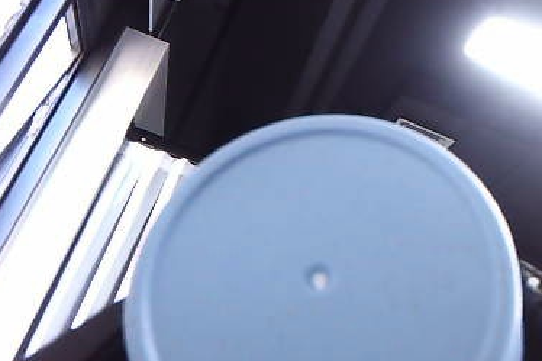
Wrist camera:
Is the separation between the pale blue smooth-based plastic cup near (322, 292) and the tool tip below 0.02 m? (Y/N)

N.

